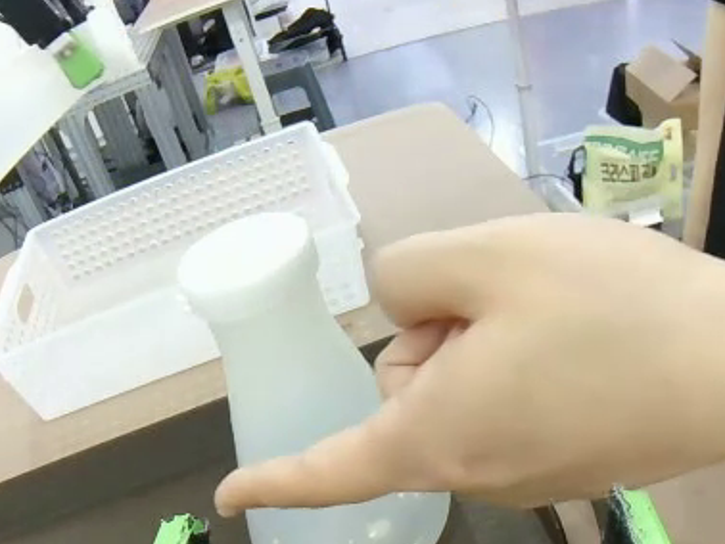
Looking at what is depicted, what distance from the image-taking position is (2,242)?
280.9 cm

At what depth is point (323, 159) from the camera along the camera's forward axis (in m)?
0.56

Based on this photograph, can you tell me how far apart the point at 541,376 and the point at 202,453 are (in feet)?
1.00

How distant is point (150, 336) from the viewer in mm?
461

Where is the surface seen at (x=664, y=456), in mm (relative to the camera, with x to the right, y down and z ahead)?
(69, 41, 145)

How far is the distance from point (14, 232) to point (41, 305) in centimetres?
257.7

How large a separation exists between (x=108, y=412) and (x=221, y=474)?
0.427ft

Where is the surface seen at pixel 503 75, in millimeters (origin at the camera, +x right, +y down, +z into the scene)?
(682, -985, 3306)

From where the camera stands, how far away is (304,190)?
2.105ft

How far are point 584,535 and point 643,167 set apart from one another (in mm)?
1666

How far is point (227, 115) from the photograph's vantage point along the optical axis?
3.68 meters

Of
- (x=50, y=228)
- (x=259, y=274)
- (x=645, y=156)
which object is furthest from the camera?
(x=645, y=156)

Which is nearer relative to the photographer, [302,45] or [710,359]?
[710,359]

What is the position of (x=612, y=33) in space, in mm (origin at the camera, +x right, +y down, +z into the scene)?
(1400, -1402, 3653)

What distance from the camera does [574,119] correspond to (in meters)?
2.77

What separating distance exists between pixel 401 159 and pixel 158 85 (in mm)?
1842

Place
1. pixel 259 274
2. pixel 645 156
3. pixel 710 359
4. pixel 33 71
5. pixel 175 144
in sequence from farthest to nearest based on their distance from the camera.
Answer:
pixel 175 144, pixel 645 156, pixel 33 71, pixel 259 274, pixel 710 359

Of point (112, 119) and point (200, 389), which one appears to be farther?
point (112, 119)

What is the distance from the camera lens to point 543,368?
0.14 metres

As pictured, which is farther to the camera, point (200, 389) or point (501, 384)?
point (200, 389)

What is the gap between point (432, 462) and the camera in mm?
157

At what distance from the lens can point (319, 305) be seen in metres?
0.24

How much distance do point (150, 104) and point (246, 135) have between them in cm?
117.8
